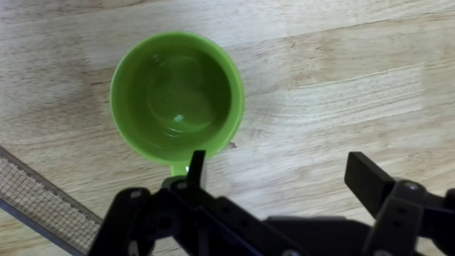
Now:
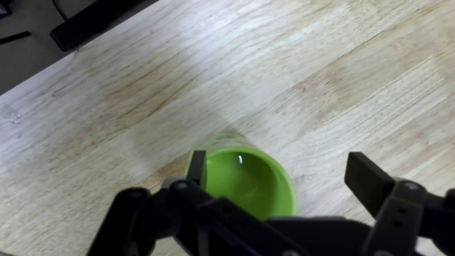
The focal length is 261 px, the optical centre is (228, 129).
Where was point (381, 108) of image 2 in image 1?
[358, 95]
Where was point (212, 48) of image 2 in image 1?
out of view
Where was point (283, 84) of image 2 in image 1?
[275, 31]
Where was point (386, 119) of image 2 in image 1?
[358, 107]
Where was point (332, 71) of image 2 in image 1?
[326, 39]
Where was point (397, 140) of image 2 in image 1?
[360, 132]
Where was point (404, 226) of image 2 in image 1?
on the gripper
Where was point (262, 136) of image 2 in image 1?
hidden
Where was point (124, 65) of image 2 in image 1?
out of view
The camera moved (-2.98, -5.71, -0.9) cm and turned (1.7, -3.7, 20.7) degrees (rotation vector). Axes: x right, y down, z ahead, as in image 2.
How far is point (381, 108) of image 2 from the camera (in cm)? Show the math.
Same point in image 1: (358, 95)
Lens distortion: small
With the camera's turn undone = (358, 95) rotated by (-1.7, 3.7, -20.7) degrees = (359, 54)
Disparity in y = 54 - 108 = -54 px
Pixels from centre = 54 - 129 = -75 px
Depth = (focal length * move down - pixels from centre * move ahead) / disparity = (261 * (-5.71) - (-75) * (-0.9)) / (-54) = (-1490.31 - 67.5) / (-54) = -1557.81 / (-54) = 28.8 cm
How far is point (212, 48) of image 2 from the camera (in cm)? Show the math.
Same point in image 1: out of view, so can't triangulate
Depth ~ 26.0 cm
